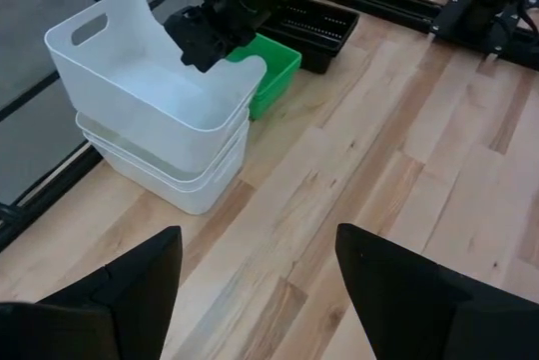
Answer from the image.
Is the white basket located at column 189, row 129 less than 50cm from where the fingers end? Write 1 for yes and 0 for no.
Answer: 1
